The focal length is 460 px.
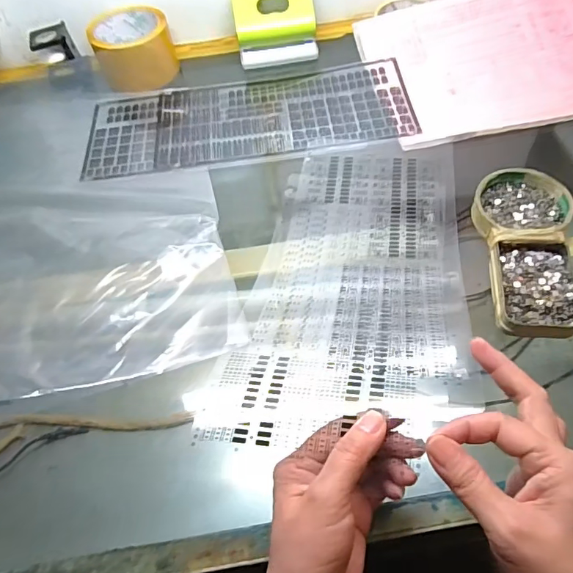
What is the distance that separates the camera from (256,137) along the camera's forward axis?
53.7 cm

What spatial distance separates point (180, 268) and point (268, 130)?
0.211 meters

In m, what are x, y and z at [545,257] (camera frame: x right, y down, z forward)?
(0.225, -0.024, 0.386)

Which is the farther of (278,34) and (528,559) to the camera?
(278,34)

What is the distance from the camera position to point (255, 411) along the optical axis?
0.941 feet

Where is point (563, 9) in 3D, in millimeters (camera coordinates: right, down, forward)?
(345, -341, 576)

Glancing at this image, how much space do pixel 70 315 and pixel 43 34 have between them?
0.409 meters

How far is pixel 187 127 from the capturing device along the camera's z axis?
55.9cm

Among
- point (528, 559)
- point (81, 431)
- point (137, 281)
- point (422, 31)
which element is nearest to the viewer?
point (528, 559)

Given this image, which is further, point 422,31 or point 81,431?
point 422,31

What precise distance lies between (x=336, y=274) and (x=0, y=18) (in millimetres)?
558

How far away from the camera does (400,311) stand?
345 millimetres

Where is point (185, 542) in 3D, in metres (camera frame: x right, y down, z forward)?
(-0.066, 0.170, 0.297)

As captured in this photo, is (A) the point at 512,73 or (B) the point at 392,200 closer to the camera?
(B) the point at 392,200

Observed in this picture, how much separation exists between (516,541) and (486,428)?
2.30 inches

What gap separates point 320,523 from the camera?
8.97 inches

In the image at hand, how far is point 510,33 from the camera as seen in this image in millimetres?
581

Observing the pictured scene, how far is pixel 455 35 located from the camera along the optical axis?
58.5cm

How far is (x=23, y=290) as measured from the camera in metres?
0.433

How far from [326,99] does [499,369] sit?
40.7 centimetres

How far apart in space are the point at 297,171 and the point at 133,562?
0.376m

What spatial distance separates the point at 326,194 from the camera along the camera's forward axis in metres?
0.470

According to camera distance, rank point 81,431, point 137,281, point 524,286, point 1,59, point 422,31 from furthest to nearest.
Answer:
point 1,59 > point 422,31 > point 81,431 > point 137,281 > point 524,286
